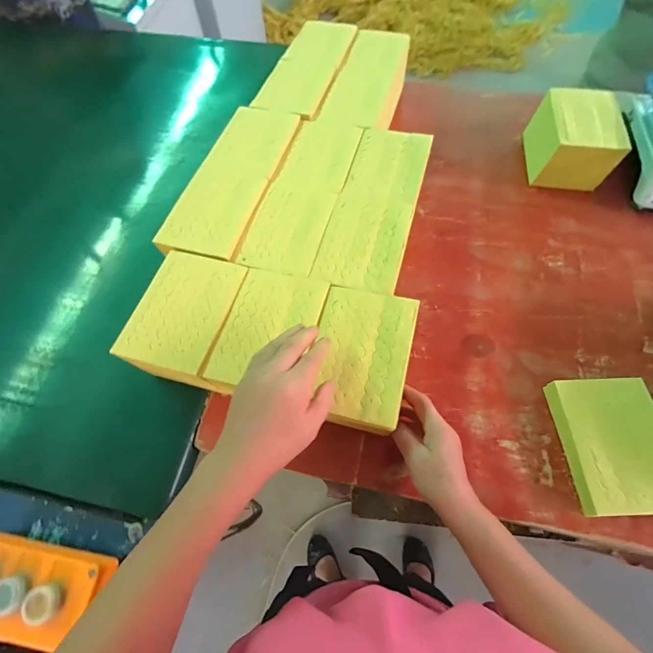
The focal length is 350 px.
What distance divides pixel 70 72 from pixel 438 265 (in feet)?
3.998

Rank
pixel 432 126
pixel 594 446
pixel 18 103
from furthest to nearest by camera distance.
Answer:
pixel 18 103
pixel 432 126
pixel 594 446

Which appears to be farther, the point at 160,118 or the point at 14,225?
the point at 160,118

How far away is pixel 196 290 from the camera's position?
457mm

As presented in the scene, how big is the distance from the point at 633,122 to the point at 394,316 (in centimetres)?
62.2

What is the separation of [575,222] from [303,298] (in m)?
0.517

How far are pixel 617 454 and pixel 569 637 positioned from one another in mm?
226

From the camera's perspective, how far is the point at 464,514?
353 mm

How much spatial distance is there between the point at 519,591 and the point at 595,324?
0.398 metres

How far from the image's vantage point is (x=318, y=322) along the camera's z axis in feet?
1.428

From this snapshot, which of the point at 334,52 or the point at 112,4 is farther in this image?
the point at 112,4

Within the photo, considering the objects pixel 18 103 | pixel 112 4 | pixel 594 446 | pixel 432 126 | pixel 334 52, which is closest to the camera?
pixel 594 446

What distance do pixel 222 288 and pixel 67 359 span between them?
283mm

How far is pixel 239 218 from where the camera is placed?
1.684 ft

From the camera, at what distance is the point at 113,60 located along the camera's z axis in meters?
1.083

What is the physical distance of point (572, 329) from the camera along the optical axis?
1.749 ft

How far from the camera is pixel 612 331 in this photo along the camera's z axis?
523 mm

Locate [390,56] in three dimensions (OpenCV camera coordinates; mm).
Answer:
(122, -511, 667)

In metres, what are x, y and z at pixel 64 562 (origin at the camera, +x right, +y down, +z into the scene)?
(-0.261, 0.235, 0.351)

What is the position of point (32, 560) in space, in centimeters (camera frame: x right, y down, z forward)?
(-28.9, 23.0, 34.6)

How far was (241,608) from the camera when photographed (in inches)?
40.53

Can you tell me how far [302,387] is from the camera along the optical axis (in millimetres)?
321

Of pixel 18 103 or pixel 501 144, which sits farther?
pixel 18 103
